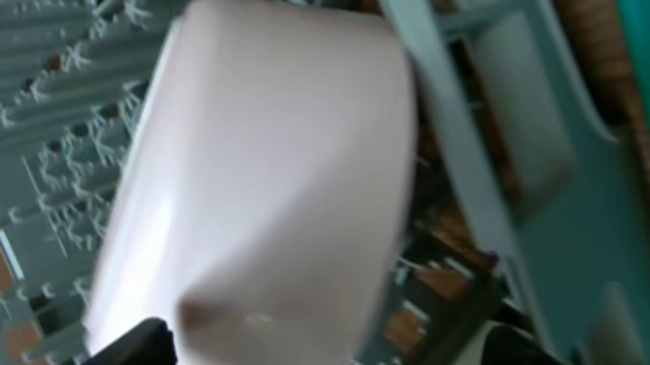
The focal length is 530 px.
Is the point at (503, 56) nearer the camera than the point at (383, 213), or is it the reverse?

the point at (383, 213)

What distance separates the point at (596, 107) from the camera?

It's roughly 18.4 cm from the lens.

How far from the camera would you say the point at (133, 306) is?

The point at (133, 306) sits about 11.6 cm away.

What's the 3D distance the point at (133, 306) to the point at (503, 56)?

roughly 11.4 cm

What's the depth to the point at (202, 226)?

Somewhere near 11.3 cm.

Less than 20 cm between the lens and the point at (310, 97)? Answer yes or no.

Yes

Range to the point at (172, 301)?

Its depth is about 11.3 cm.

